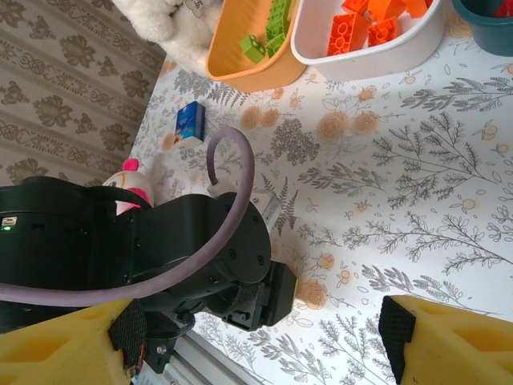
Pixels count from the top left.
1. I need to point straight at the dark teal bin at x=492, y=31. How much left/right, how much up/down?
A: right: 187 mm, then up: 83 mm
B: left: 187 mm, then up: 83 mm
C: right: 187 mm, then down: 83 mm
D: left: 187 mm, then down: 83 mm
A
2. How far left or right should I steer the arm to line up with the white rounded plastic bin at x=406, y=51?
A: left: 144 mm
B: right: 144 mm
B
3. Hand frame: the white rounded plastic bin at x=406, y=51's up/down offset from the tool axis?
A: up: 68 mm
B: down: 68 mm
A
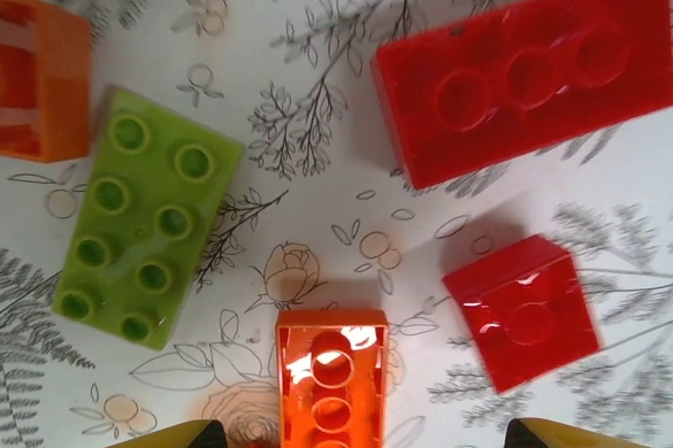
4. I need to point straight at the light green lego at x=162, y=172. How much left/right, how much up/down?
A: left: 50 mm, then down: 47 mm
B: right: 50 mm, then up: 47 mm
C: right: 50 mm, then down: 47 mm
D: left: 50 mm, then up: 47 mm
D
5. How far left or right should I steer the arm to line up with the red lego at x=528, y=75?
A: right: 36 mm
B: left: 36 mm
A
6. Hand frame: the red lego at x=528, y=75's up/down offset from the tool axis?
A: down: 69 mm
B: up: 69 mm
B
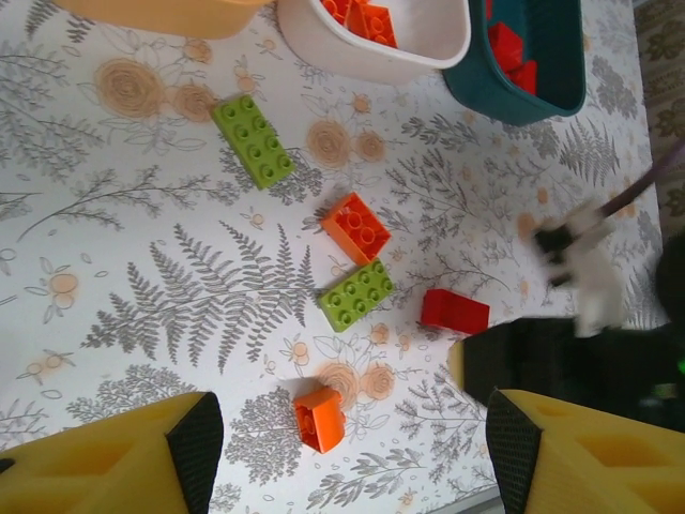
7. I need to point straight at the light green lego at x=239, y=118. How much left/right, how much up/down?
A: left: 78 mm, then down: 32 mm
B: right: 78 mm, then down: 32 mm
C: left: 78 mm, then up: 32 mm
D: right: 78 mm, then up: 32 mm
C
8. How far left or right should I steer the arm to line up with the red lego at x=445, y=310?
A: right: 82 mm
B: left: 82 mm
A
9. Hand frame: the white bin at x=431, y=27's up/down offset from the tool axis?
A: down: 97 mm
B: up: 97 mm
B
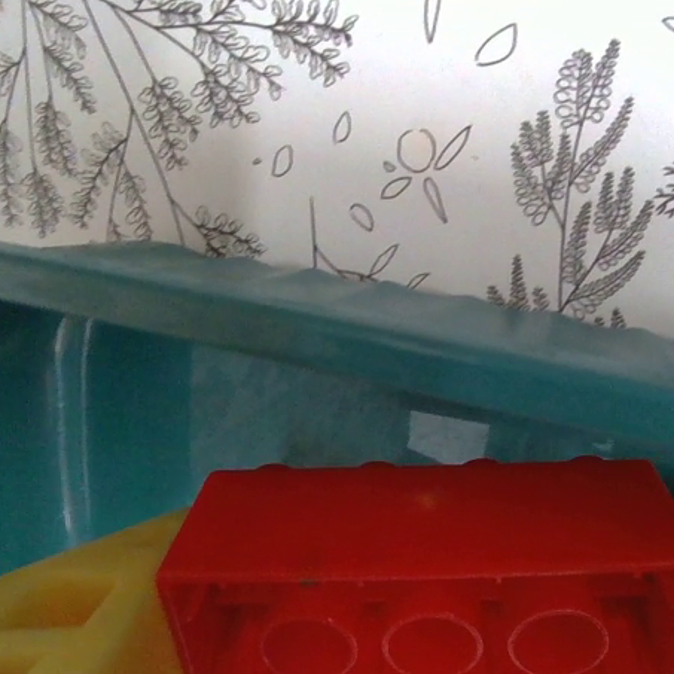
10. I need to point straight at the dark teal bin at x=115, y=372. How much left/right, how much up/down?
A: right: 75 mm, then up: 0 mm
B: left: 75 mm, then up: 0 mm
B
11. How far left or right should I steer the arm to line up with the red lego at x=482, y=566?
right: 5 mm
